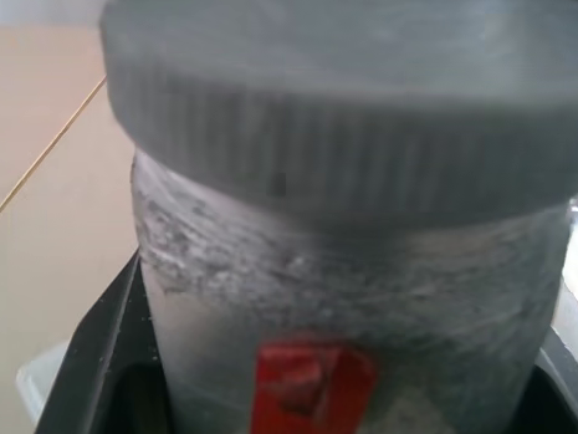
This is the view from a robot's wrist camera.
Q: How far do you reckon the silver-grey jar at pixel 346,267 is from the spot at 311,351? Answer in mm. A rough figure will do. Don't use digits.
A: Eleven millimetres
Q: Give me the range from the camera to the spot at 311,351. Answer in mm. A rough figure will do. Don't use digits.
A: Fifty-eight millimetres
Q: What's the range from the camera to the silver-grey jar at pixel 346,267? Answer in mm. A rough figure will do. Don't use digits.
A: Fifty-five millimetres
Q: If I'm looking through this camera, how far away is the spot at 563,420? Answer in mm. A rough figure will do. Don't use digits.
A: Sixty-five millimetres
Q: depth of the spot at 200,417
Answer in mm. A rough figure will do. Don't use digits.
A: Sixty-one millimetres
Q: Estimate, in the real 3D scene, the distance from the spot at 302,137 to the spot at 573,394. Answer in mm. A rough figure will do. Don't use digits.
A: Fifty millimetres
Q: The spot at 306,300 is less than 130 millimetres from camera, true?
A: Yes
